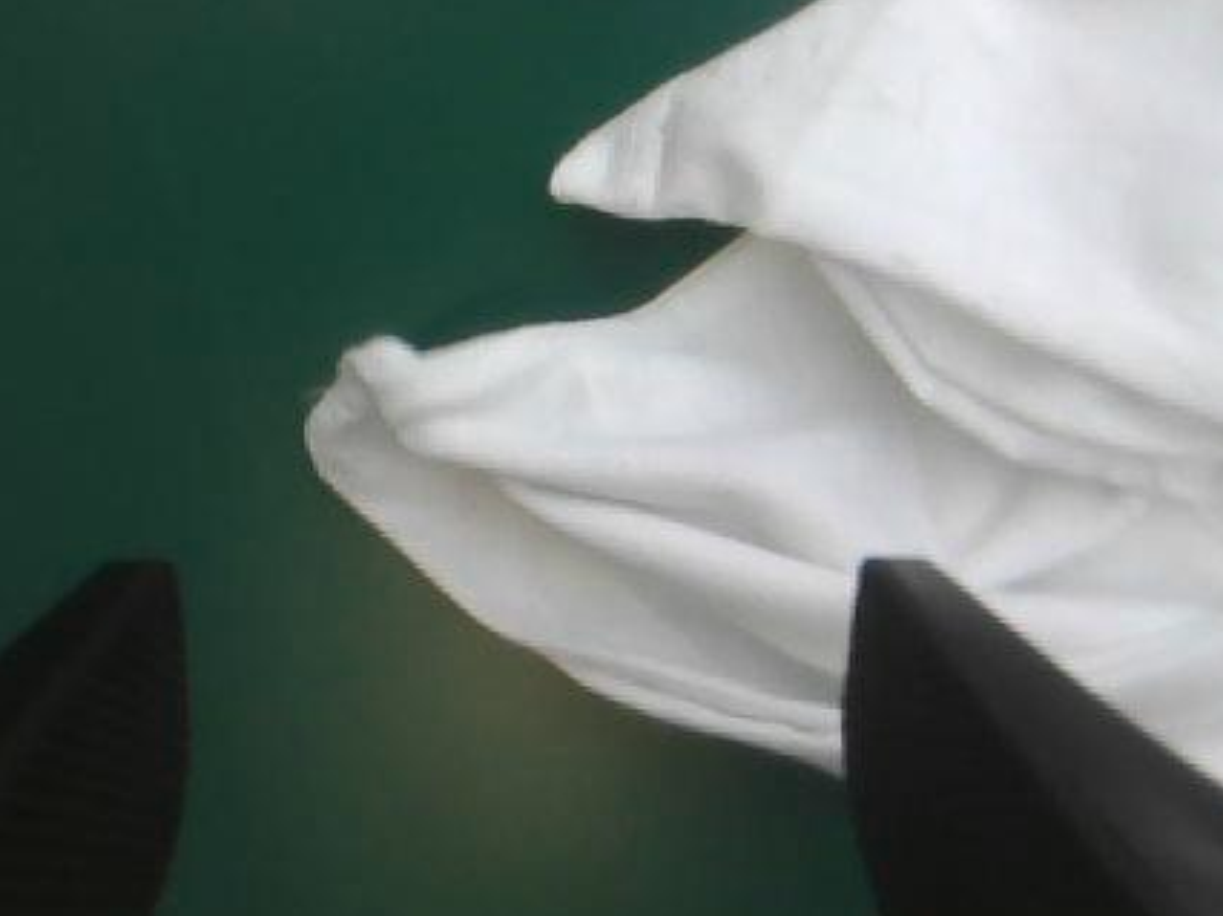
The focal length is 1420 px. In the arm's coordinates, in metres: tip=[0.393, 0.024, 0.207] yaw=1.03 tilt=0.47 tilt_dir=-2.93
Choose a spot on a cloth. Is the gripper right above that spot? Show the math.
Cloth: pixel (1069, 320)
Where the gripper would land: (764, 454)
Error right in the image ~ 0.046 m
Error up in the image ~ 0.023 m
Image right, in the arm's axes = (cos(yaw), sin(yaw)) = (cos(1.03), sin(1.03)) = (0.515, 0.857)
Image up, in the arm's axes = (-sin(yaw), cos(yaw)) = (-0.857, 0.515)
Move = error right * image right + error up * image up = 0.046 * (0.515, 0.857) + 0.023 * (-0.857, 0.515) = (0.004, 0.051) m
Target = tip + move = (0.393, 0.024) + (0.004, 0.051) = (0.397, 0.075) m
Distance to move = sqrt(0.004**2 + 0.051**2) = 0.051 m
Lined up (within 0.02 m)? 0.051 >= 0.02, so no
